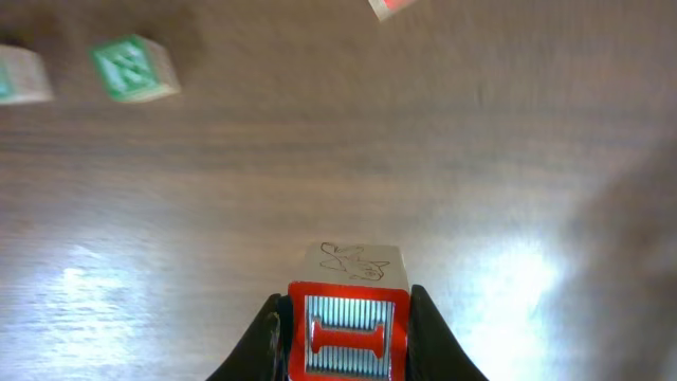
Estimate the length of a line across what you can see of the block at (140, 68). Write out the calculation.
True size ~ 4.2 cm
Endpoints: (104, 82), (169, 58)
Apparent size = sqrt((169 - 104)**2 + (82 - 58)**2) = 69 px
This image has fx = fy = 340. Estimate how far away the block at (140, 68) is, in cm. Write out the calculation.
Depth = focal length * true size / apparent size = 340 * 4.2 / 69 = 20.7 cm
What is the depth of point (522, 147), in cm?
25.9
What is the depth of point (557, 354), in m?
0.315
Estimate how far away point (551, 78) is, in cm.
24.7
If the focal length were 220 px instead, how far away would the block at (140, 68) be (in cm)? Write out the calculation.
Depth = focal length * true size / apparent size = 220 * 4.2 / 69 = 13.4 cm
